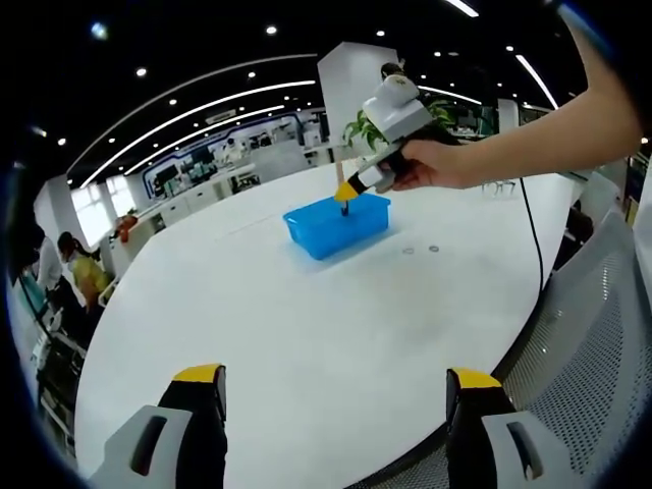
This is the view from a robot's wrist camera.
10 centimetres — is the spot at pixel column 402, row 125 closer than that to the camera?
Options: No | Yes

No

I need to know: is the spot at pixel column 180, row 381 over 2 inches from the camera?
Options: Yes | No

Yes

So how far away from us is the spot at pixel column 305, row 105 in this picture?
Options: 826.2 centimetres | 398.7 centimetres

398.7 centimetres

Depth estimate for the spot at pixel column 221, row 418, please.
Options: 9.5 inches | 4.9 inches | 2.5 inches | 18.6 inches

2.5 inches

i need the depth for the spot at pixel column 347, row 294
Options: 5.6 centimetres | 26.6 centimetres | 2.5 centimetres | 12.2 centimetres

26.6 centimetres

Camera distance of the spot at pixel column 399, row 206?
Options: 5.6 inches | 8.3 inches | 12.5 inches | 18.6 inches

18.6 inches

